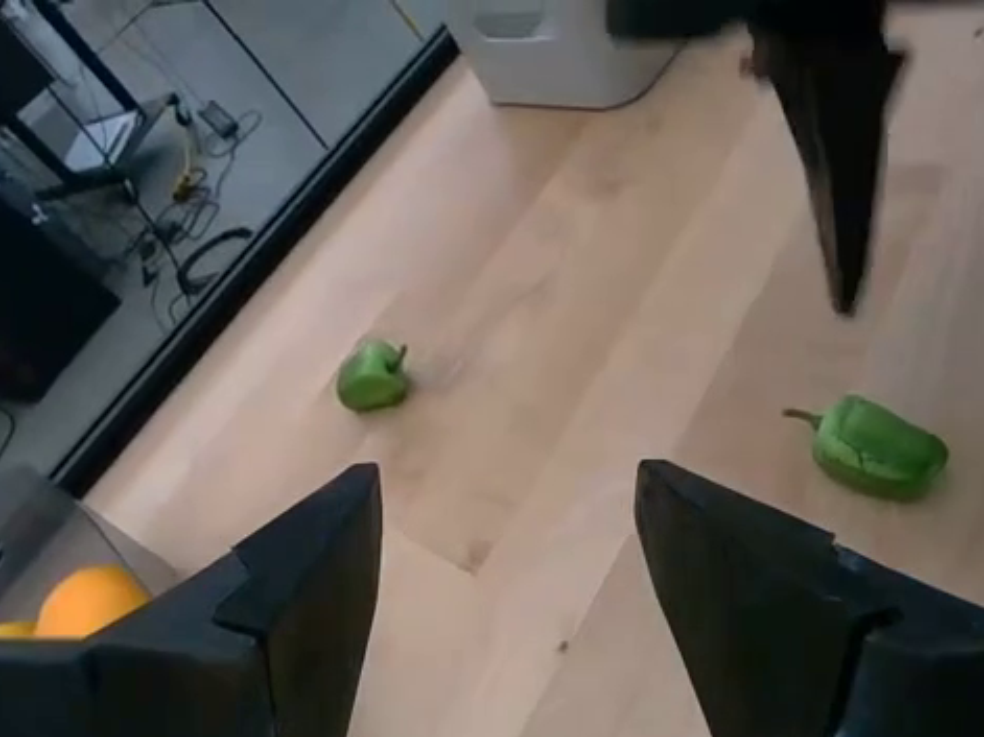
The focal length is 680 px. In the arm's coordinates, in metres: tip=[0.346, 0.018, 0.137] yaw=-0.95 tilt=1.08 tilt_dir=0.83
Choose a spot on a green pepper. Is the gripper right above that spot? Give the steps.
Green pepper: pixel (880, 456)
Spot straight below the gripper: (641, 718)
Offset right in the picture: about 0.090 m
Offset up in the picture: about 0.064 m
Picture right, in the arm's axes = (cos(yaw), sin(yaw)) = (cos(-0.95), sin(-0.95)) = (0.582, -0.813)
Picture up, in the arm's axes = (-sin(yaw), cos(yaw)) = (0.813, 0.582)
Move = offset right * picture right + offset up * picture up = 0.090 * (0.582, -0.813) + 0.064 * (0.813, 0.582) = (0.104, -0.036) m
Target = tip + move = (0.346, 0.018) + (0.104, -0.036) = (0.450, -0.018) m
Distance to move = sqrt(0.104^2 + (-0.036)^2) = 0.110 m
Lined up (within 0.02 m)? 0.110 >= 0.02, so no
